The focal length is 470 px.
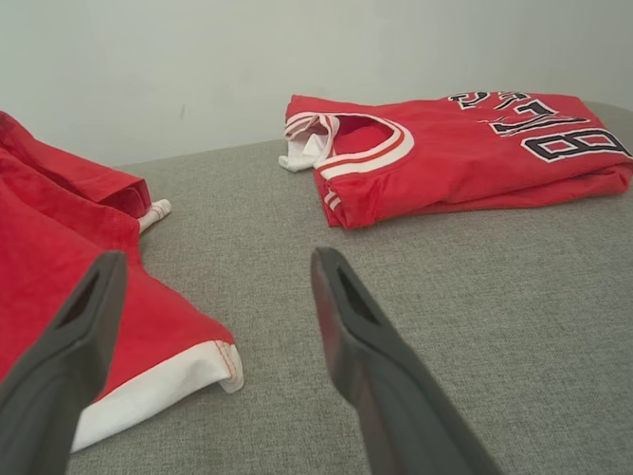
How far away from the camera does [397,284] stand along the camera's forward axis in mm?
252

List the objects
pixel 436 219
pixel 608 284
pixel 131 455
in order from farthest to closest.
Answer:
pixel 436 219
pixel 608 284
pixel 131 455

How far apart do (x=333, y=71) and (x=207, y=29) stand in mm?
156

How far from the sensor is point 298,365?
0.22m

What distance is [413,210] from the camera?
0.29 metres

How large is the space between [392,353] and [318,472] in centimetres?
12.0

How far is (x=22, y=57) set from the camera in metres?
0.49

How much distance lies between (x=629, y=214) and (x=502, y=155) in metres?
0.08

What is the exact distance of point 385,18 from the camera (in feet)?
1.75

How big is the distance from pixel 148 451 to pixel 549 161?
27.7 cm

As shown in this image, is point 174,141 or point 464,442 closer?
point 464,442

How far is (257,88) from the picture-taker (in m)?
0.56

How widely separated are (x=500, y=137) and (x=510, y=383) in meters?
0.18

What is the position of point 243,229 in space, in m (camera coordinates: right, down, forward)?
(-0.047, -0.005, 0.299)

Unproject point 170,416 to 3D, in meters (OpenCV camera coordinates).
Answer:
(-0.062, 0.077, 0.196)

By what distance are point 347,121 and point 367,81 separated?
230 mm

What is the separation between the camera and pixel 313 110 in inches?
15.62

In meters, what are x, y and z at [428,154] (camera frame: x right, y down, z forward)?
(0.070, -0.053, 0.306)

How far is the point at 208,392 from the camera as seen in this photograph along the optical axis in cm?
20.5

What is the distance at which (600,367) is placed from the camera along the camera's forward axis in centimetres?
21.4

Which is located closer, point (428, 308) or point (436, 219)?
point (428, 308)

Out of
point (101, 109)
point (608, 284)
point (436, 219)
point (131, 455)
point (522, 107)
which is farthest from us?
point (101, 109)

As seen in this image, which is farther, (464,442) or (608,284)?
(608,284)
